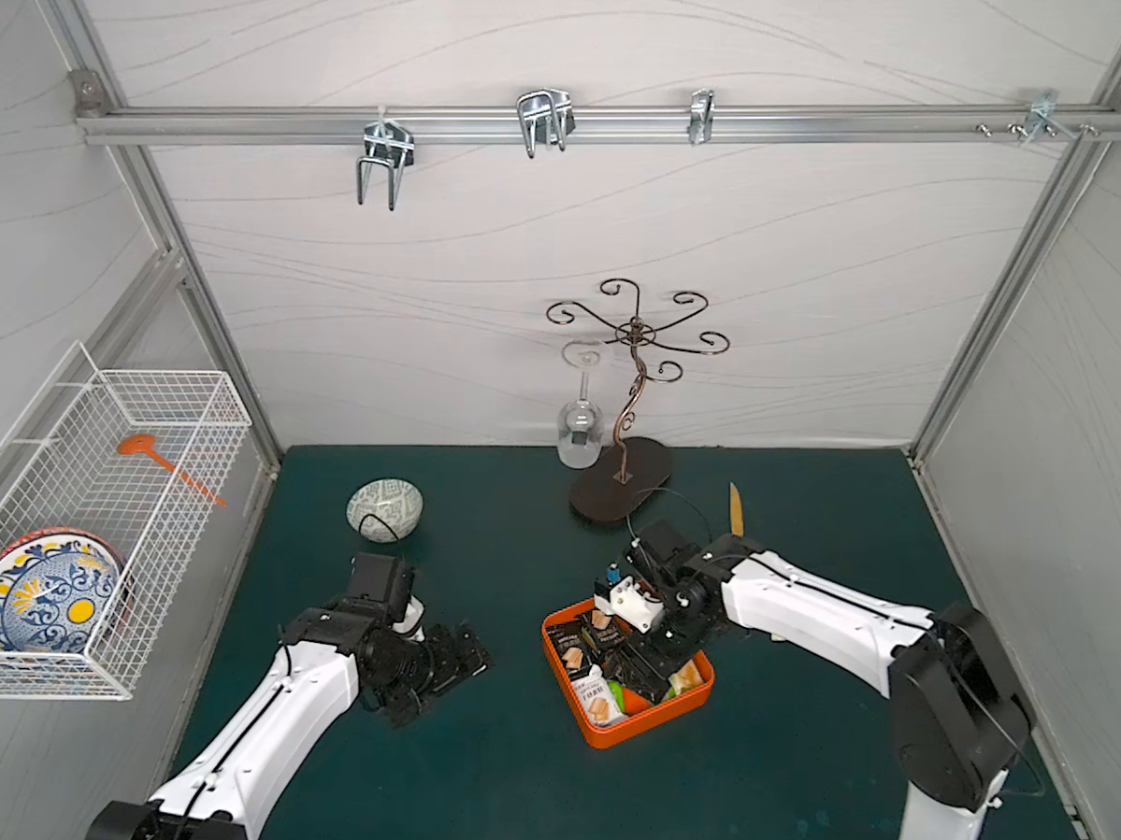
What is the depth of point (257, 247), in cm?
97.5
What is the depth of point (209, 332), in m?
1.034
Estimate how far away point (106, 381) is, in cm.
77.6
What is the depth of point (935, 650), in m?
0.531
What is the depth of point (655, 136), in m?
0.806
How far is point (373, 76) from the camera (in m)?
0.810
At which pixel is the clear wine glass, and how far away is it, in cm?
(579, 430), 97.3 cm
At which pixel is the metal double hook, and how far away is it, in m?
(387, 141), 0.799 m
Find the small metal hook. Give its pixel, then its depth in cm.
(699, 127), 79.3 cm
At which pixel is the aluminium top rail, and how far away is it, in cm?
(95, 126), 79.1 cm
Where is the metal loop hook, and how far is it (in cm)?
(548, 112), 78.6 cm
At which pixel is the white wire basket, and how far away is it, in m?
(57, 569), 0.634 m
